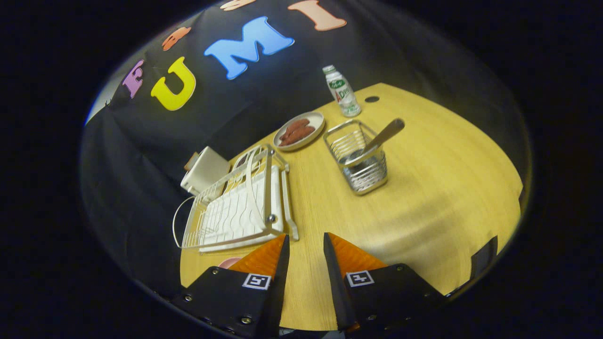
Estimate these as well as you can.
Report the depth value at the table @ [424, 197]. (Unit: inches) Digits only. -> 7.2
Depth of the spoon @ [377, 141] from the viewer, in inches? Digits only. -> 6.5
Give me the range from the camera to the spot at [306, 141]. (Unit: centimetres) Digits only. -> 45.7
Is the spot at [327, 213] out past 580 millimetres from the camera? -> no
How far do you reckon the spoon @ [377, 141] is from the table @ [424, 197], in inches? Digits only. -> 5.1
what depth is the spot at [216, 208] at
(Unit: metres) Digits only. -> 0.475
